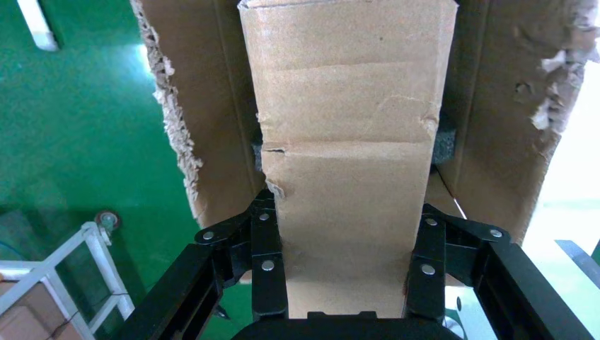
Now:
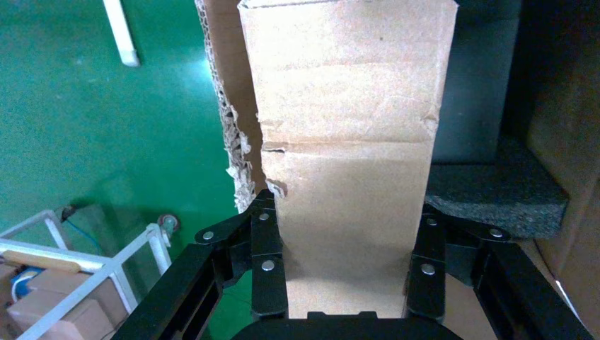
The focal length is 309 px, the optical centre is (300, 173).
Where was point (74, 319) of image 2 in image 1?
[1, 328]
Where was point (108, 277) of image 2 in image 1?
[39, 281]
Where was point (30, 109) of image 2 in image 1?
out of view
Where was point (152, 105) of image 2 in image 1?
[78, 94]
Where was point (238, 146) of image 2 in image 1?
[165, 74]
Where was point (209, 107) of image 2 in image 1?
[146, 96]
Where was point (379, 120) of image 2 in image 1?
moved
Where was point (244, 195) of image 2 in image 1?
[174, 123]
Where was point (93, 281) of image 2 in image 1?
[20, 287]
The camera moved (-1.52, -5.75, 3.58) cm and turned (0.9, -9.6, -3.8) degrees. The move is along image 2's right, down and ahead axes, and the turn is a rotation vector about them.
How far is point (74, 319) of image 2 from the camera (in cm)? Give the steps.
In image 1: (1, 328)
Lens distortion: small
Without the rotation = (1, 328) rotated by (-0.9, 9.6, 3.8) degrees = (78, 297)
Disparity in y = 297 - 319 = -22 px
Pixels from centre = 297 - 173 = 124 px
Depth = (focal length * move down - pixels from centre * move ahead) / disparity = (309 * (-5.75) - 124 * 3.58) / (-22) = (-1776.75 - 443.92) / (-22) = -2220.67 / (-22) = 100.9 cm
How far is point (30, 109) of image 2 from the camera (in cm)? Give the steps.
In image 1: out of view, so can't triangulate
Depth by eye ~ 154.5 cm
